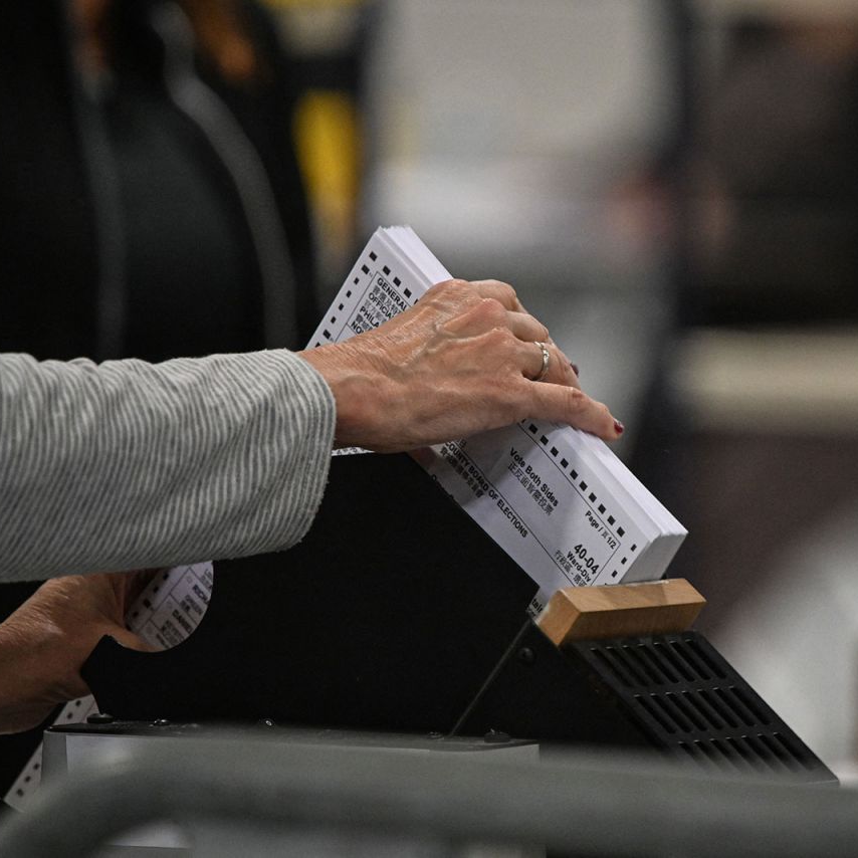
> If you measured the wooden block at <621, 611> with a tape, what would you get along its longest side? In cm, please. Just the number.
8
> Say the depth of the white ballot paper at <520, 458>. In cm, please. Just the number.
152
